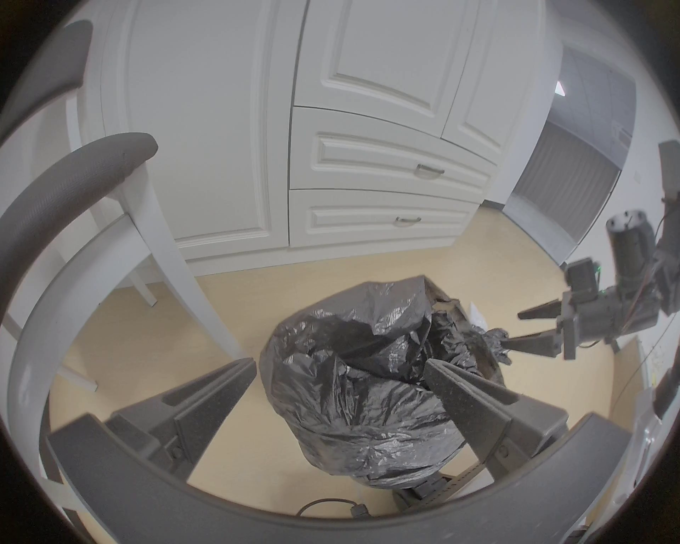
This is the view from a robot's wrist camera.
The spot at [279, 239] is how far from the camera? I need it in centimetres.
50.3 cm

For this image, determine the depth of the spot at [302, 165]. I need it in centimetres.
36.9 cm

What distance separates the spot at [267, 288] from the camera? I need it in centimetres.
52.3 cm

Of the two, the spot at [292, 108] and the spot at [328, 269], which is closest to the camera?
the spot at [292, 108]

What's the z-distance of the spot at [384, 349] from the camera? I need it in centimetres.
23.9 cm

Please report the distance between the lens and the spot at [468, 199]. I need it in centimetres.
61.5 cm

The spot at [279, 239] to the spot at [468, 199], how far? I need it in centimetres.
72.5 cm

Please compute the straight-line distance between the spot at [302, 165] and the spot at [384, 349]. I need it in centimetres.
39.7 cm

